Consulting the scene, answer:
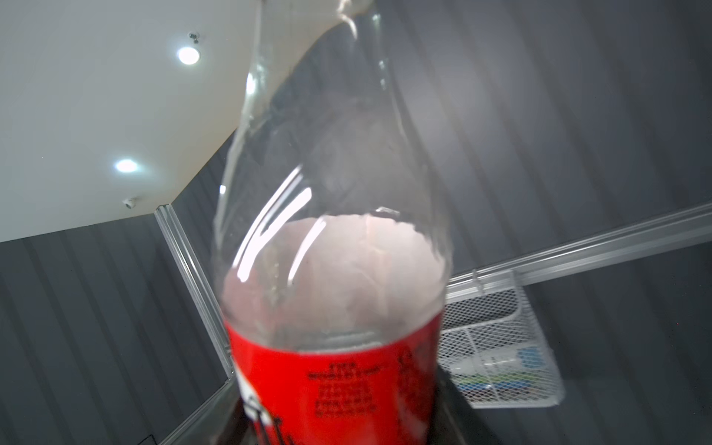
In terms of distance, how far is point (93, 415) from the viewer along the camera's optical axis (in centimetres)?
54.2

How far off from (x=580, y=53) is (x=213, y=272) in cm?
86.2

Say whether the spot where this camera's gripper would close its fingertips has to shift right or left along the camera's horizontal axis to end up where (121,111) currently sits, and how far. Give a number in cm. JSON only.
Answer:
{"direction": "left", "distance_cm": 34.0}

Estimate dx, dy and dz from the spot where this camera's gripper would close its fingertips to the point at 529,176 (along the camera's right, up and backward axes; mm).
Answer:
(261, 103, -253)

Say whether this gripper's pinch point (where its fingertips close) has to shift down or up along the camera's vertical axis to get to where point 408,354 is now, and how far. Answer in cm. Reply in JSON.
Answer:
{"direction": "up", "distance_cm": 2.6}

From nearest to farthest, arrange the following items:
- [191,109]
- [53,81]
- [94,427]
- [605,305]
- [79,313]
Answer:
[53,81] < [605,305] < [191,109] < [94,427] < [79,313]

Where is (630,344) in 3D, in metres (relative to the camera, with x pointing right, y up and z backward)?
(0.391, -0.161, -0.338)

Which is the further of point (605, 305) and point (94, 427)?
point (94, 427)

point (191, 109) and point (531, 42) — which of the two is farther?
point (191, 109)

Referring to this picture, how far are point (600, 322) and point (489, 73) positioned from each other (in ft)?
1.181

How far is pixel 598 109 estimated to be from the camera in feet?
0.988

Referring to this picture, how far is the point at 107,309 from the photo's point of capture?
24.40 inches

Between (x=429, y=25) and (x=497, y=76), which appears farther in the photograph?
(x=429, y=25)

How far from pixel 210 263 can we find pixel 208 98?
480 mm

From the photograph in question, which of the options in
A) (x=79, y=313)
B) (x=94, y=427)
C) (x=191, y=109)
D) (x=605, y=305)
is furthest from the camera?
(x=79, y=313)

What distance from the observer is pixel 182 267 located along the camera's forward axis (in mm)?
775

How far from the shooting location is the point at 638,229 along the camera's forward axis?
0.306 m

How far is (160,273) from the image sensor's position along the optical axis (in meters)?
0.736

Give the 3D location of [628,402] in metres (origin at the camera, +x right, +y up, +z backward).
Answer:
(0.405, -0.246, -0.353)

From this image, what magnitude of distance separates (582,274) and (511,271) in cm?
8.7

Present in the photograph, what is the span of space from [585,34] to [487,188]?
0.633 ft

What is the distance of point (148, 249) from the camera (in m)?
0.734

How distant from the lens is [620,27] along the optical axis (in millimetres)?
279

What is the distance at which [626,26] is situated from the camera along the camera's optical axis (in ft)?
0.909

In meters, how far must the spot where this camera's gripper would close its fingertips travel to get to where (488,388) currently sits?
0.342

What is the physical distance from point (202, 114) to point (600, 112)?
2.023 feet

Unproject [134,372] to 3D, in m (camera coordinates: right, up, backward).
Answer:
(-0.515, -0.360, -0.617)
